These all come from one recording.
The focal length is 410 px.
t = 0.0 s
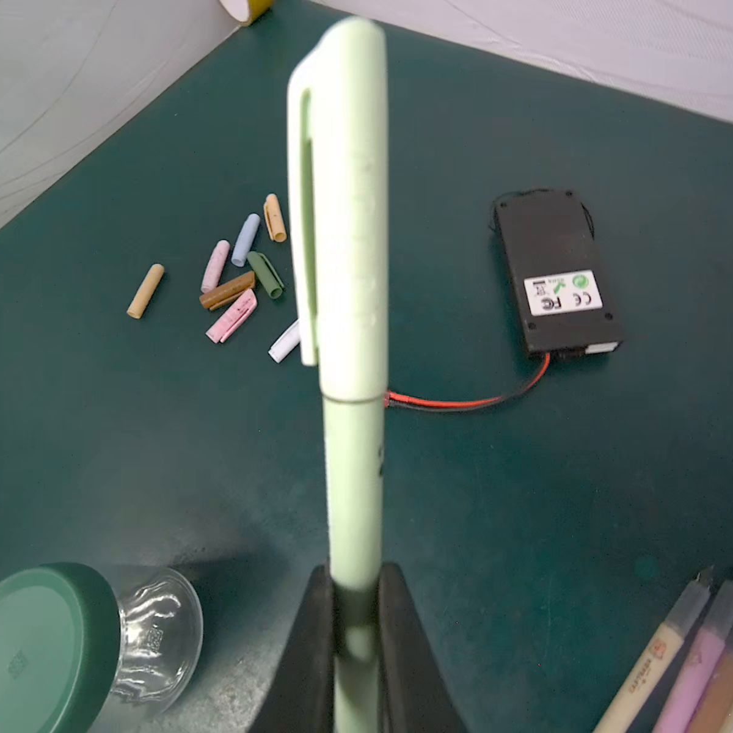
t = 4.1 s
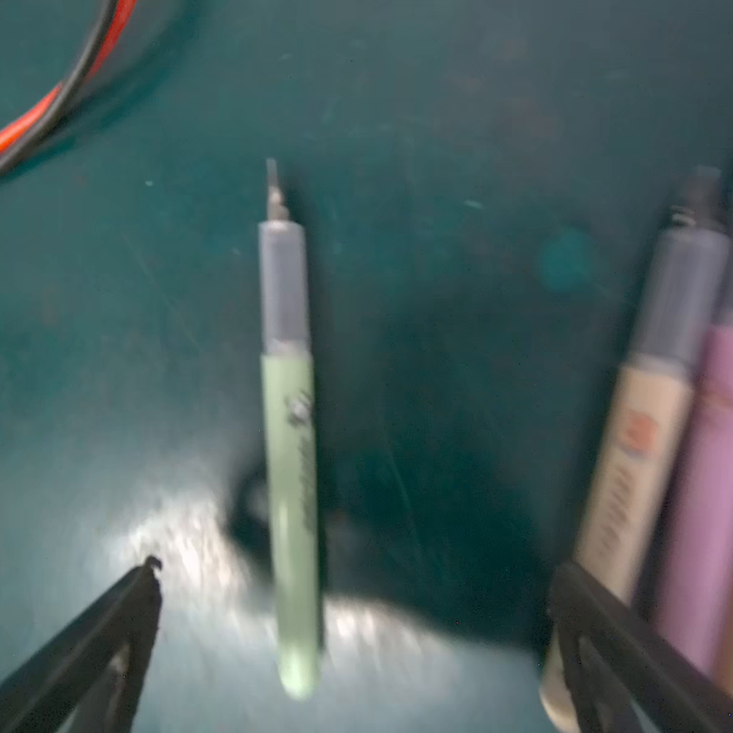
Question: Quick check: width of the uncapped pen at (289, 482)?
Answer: 1.3 centimetres

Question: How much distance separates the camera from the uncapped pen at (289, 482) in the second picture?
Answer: 10.6 centimetres

